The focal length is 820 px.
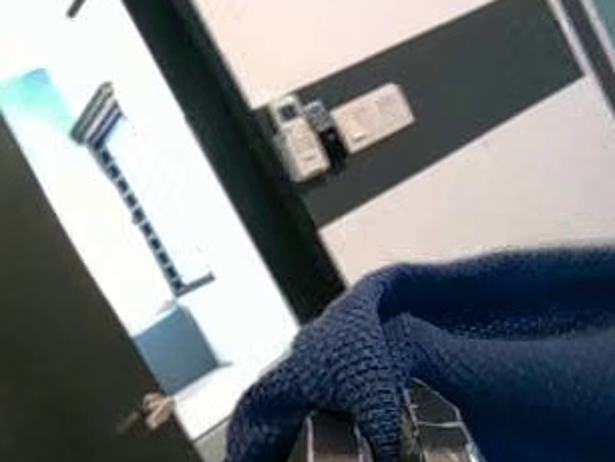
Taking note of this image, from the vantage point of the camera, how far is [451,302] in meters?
0.122

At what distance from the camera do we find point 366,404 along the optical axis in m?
0.091

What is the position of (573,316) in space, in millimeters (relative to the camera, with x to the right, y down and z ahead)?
(41, 13, 125)

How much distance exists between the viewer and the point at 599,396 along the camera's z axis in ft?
0.344

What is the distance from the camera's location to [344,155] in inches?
48.85

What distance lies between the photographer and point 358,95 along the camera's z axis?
1.291 metres

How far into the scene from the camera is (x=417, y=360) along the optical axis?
0.107 meters

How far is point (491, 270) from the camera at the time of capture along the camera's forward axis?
0.401ft

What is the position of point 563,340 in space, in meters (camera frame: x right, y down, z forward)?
(0.036, 0.015, 0.114)

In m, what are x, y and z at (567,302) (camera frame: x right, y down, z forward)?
(0.040, 0.011, 0.125)

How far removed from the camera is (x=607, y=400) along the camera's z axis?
0.105 meters

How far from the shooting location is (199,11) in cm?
120.4
